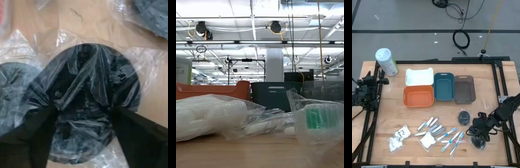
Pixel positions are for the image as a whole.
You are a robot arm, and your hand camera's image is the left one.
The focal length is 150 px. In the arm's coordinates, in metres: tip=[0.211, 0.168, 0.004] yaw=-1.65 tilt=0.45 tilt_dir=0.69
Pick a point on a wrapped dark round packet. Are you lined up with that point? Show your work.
Wrapped dark round packet: at (81, 101)
Where the gripper would land: (83, 110)
Gap right in the picture ~ -0.001 m
Gap up in the picture ~ 0.006 m
Picture right, in the arm's axes = (cos(yaw), sin(yaw)) = (cos(-1.65), sin(-1.65)) = (-0.079, -0.997)
Picture up, in the arm's axes = (-sin(yaw), cos(yaw)) = (0.997, -0.079)
Move = gap right * picture right + gap up * picture up = -0.001 * (-0.079, -0.997) + 0.006 * (0.997, -0.079) = (0.006, 0.001) m
Target = tip + move = (0.211, 0.168) + (0.006, 0.001) = (0.217, 0.169) m
Length of the move = sqrt(0.006**2 + 0.001**2) = 0.006 m
Lined up (within 0.02 m)? 0.006 < 0.02, so yes
